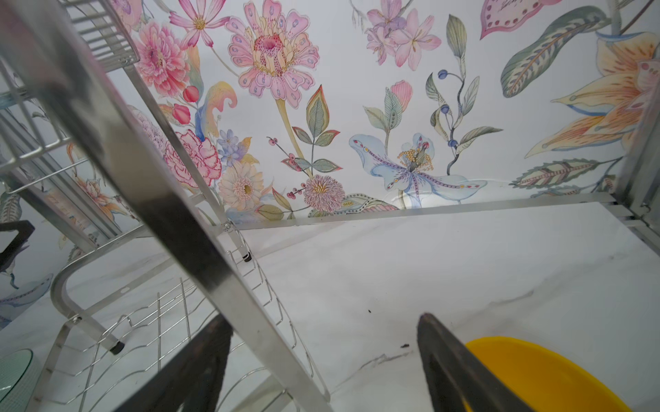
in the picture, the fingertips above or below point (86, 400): above
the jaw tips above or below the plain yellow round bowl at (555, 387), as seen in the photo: above
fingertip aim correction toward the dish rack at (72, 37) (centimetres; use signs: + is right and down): (-8, -10)
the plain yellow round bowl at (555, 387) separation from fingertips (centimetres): 20
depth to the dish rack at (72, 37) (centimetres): 7
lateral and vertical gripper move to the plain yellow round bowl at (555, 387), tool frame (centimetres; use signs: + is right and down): (17, 10)
